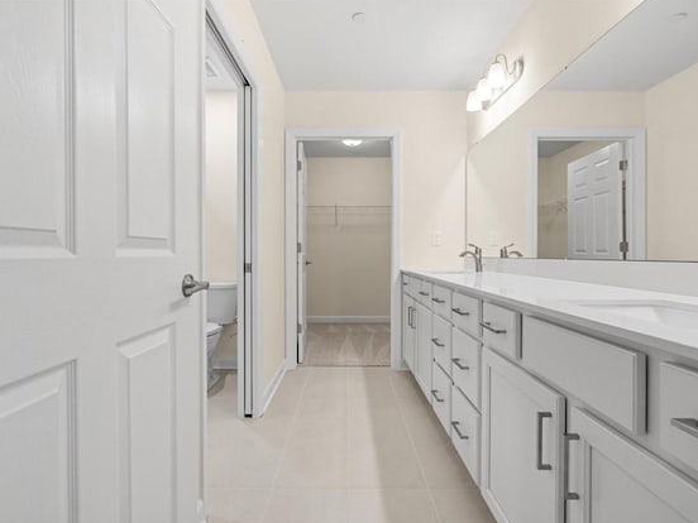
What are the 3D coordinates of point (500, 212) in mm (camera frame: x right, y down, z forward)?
(1043, -336, 2808)

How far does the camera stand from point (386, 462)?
1838mm

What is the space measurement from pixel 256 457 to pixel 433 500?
822mm

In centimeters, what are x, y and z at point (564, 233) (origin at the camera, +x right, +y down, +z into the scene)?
(107, -14, 203)

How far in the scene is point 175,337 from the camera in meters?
1.06

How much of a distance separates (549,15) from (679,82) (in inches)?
44.4

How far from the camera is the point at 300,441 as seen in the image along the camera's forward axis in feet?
6.72

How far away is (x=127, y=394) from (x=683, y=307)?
1.36m

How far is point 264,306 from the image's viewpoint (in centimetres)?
257

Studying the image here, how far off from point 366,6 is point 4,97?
2232 mm

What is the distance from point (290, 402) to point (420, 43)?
8.22 feet

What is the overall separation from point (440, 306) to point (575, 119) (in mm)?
1068

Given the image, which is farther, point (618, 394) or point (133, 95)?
point (133, 95)

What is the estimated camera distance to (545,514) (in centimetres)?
95

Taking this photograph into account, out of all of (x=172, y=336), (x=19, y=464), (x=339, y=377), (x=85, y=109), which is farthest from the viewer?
(x=339, y=377)

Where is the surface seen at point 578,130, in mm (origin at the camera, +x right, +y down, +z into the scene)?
(1035, -591, 1838)

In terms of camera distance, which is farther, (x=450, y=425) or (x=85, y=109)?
(x=450, y=425)

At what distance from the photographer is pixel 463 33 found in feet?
8.49

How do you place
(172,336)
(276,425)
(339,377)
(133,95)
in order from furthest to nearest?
(339,377) → (276,425) → (172,336) → (133,95)

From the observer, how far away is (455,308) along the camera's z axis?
68.0 inches

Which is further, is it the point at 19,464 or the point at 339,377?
the point at 339,377

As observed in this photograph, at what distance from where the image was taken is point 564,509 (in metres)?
0.89

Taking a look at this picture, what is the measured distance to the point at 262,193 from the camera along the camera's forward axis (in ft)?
8.16
